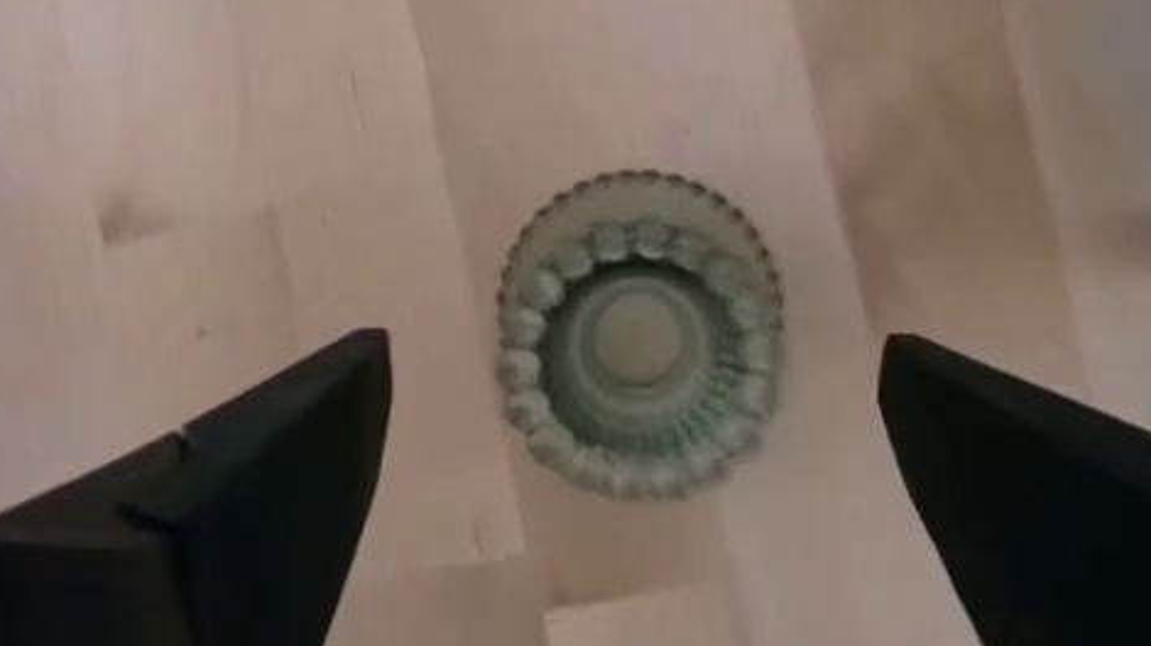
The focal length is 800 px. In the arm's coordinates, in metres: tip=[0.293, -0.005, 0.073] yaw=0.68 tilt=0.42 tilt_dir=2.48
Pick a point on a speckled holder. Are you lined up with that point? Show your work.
Speckled holder: pixel (640, 307)
Spot straight below the gripper: (649, 330)
Gap right in the image ≈ -0.002 m
Gap up in the image ≈ 0.005 m
Image right, in the arm's axes = (cos(yaw), sin(yaw)) = (cos(0.68), sin(0.68)) = (0.778, 0.629)
Image up, in the arm's axes = (-sin(yaw), cos(yaw)) = (-0.629, 0.778)
Move = gap right × image right + gap up × image up = -0.002 × (0.778, 0.629) + 0.005 × (-0.629, 0.778) = (-0.005, 0.003) m
New position = tip + move = (0.293, -0.005) + (-0.005, 0.003) = (0.288, -0.002) m
Distance to move = √((-0.005)² + 0.003²) = 0.006 m
Lined up (within 0.02 m)? 0.006 < 0.02, so yes
